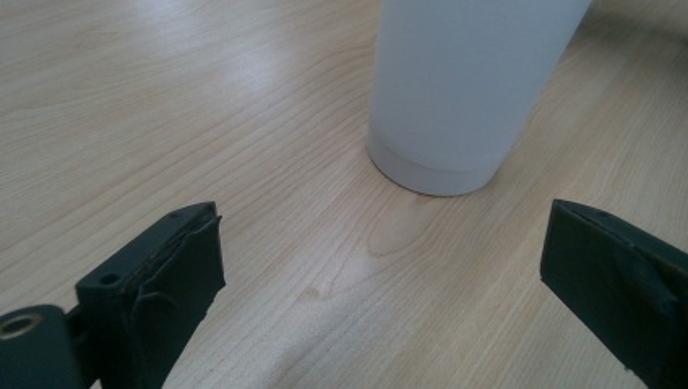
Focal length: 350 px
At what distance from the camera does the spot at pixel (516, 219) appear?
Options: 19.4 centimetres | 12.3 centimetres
19.4 centimetres

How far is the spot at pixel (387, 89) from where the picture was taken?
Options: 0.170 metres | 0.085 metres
0.170 metres

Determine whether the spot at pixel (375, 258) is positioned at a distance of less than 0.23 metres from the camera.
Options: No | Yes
Yes

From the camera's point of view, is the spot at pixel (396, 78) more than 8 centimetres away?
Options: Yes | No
Yes

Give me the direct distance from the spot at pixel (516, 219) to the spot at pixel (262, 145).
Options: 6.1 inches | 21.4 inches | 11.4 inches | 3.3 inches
6.1 inches

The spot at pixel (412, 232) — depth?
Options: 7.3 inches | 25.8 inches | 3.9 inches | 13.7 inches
7.3 inches

